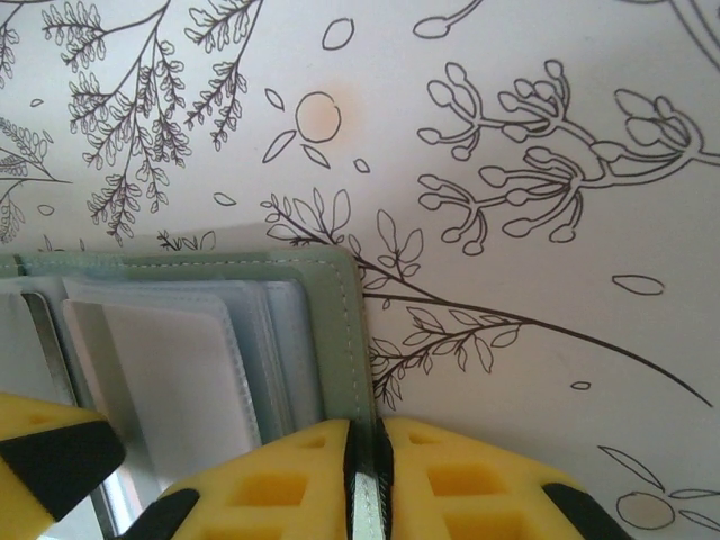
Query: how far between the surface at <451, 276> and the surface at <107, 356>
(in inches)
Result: 3.5in
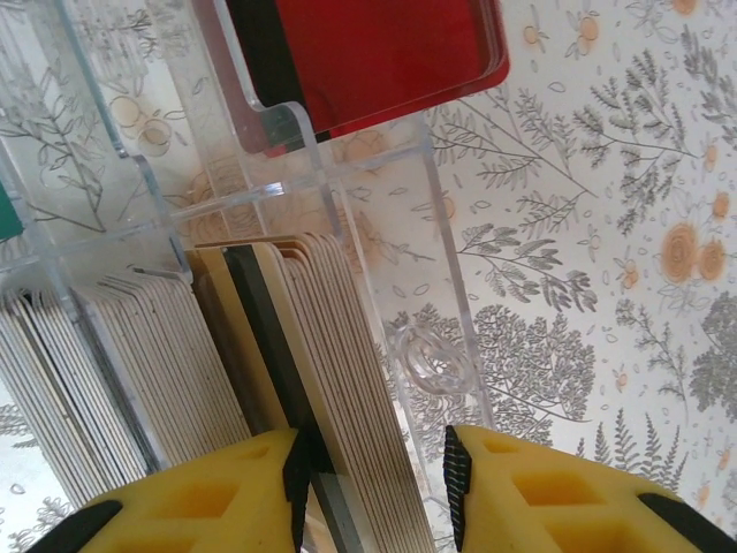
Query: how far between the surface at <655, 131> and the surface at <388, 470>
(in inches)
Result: 10.8in
